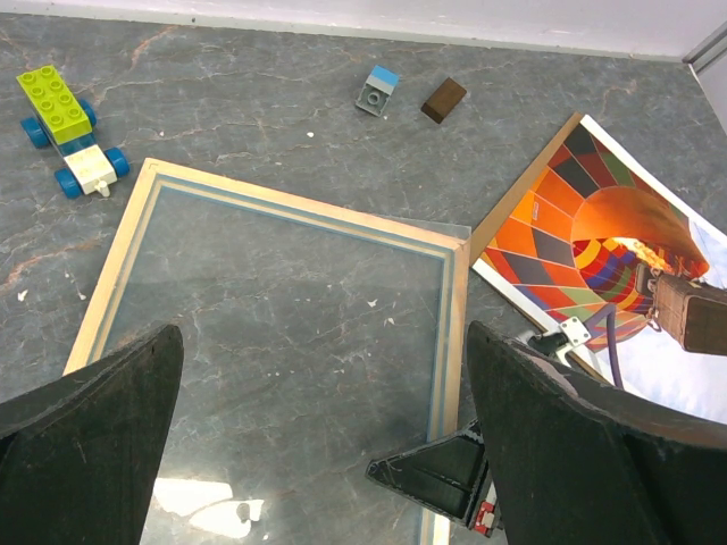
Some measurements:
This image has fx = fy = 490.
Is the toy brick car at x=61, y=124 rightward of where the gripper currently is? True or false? False
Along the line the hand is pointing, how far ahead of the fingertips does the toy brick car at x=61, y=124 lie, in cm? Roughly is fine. 28
